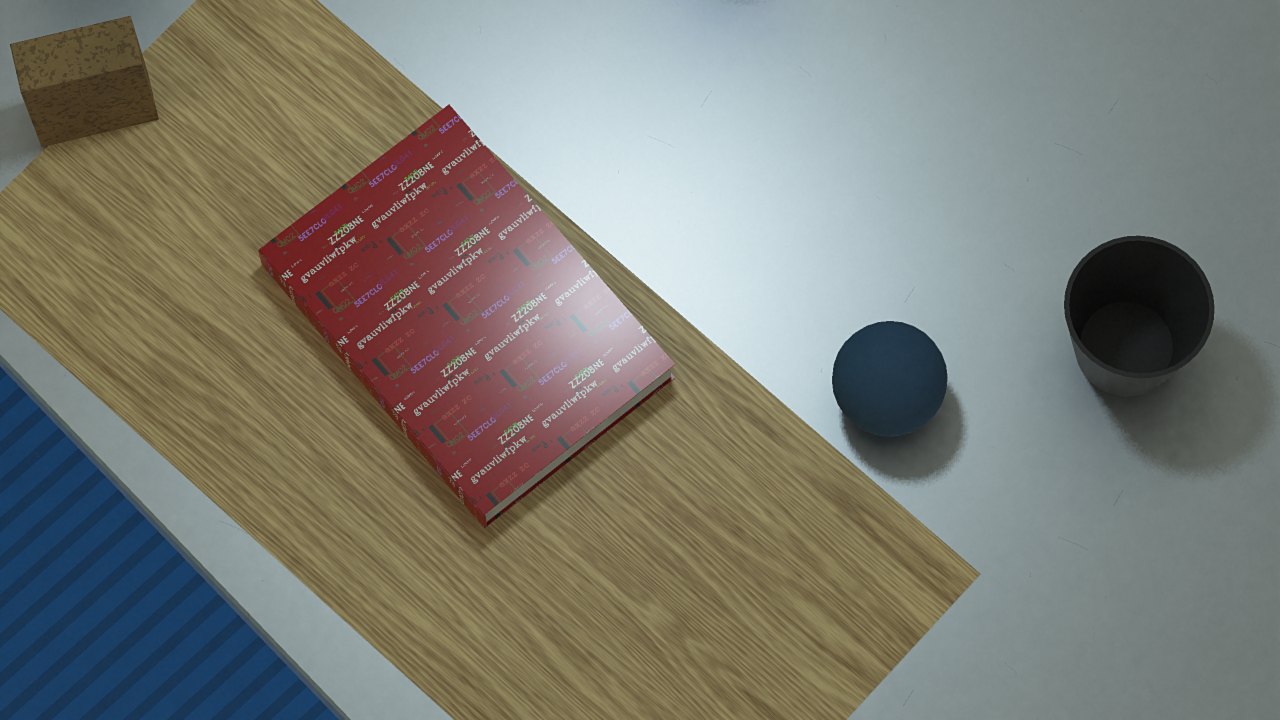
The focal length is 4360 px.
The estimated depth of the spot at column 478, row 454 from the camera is 8.2 ft.
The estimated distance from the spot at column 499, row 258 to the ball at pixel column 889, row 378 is 0.8 ft.
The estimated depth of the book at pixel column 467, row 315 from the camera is 8.3 ft.
